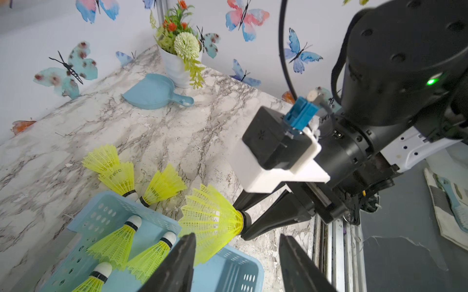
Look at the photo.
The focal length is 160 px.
Would nudging the camera leftward bring the neon yellow shuttlecock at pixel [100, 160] closer to the middle of the view?
Yes
Turned upside down, would this picture show the neon yellow shuttlecock on the gripper's right?
Yes
